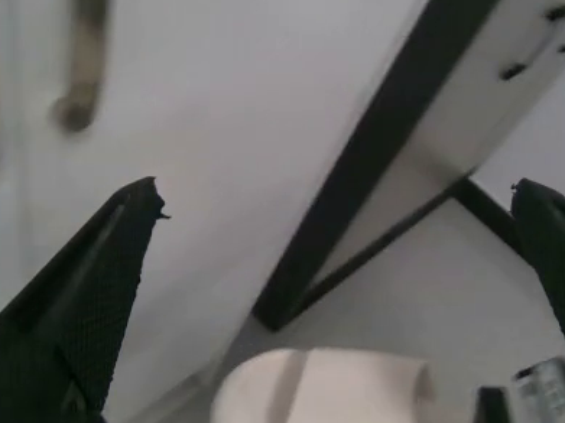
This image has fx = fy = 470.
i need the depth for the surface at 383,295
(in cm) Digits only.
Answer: 101.7
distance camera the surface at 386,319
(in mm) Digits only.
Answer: 974
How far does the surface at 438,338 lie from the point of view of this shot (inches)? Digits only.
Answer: 38.7
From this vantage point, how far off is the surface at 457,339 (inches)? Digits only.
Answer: 39.2
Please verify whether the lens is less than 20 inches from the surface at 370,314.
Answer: No
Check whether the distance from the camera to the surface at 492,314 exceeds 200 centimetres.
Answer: No
